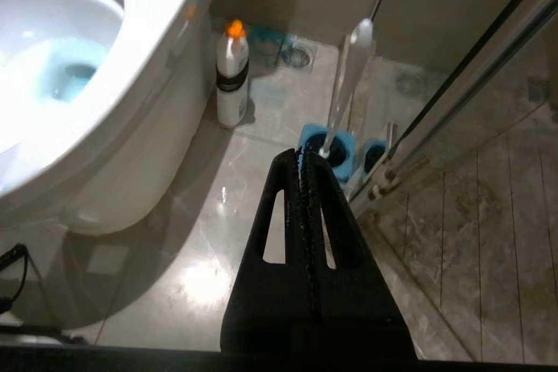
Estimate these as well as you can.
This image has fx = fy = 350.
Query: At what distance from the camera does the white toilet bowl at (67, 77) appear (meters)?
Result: Approximately 0.594 m
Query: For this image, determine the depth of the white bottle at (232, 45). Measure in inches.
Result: Approximately 24.5 in
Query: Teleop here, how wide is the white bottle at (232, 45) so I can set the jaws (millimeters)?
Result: Approximately 62 mm
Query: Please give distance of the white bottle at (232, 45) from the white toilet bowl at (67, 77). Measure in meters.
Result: Approximately 0.291 m
